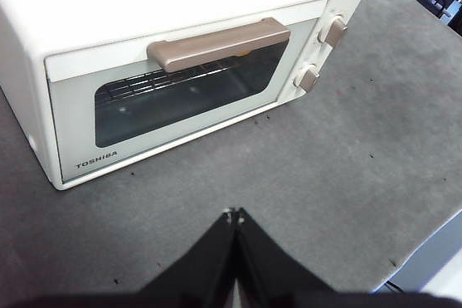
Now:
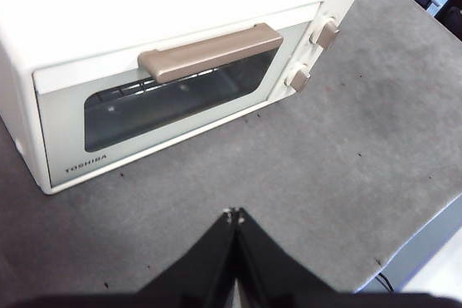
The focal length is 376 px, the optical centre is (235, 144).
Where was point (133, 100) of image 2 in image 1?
[143, 99]
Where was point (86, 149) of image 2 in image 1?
[97, 144]
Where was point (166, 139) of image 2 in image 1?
[176, 138]
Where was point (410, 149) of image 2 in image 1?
[424, 151]
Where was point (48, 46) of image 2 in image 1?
[60, 34]
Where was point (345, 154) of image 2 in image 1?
[357, 156]
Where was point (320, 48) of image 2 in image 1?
[329, 47]
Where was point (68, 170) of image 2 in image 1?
[79, 165]
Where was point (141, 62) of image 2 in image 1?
[150, 52]
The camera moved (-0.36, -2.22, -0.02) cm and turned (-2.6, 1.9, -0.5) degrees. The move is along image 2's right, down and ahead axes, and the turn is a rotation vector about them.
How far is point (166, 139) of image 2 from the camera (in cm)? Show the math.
Match in image 1: (176, 138)
Lens distortion: small
Without the rotation = (176, 138) rotated by (2.6, -1.9, 0.5) degrees = (163, 120)
Parallax in y = 120 - 139 = -19 px
Pixels from centre = 120 - 144 = -24 px
Depth = (focal length × move down - pixels from centre × move ahead) / parallax = (376 × (-2.22) - (-24) × (-0.02)) / (-19) = (-834.72 - 0.48) / (-19) = -835.2 / (-19) = 44.0 cm
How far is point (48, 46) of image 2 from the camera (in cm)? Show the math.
Match in image 1: (60, 34)
Lens distortion: small
Without the rotation = (60, 34) rotated by (2.6, -1.9, 0.5) degrees = (43, 12)
Parallax in y = 12 - 46 = -34 px
Pixels from centre = 12 - 144 = -132 px
Depth = (focal length × move down - pixels from centre × move ahead) / parallax = (376 × (-2.22) - (-132) × (-0.02)) / (-34) = (-834.72 - 2.64) / (-34) = -837.36 / (-34) = 24.6 cm
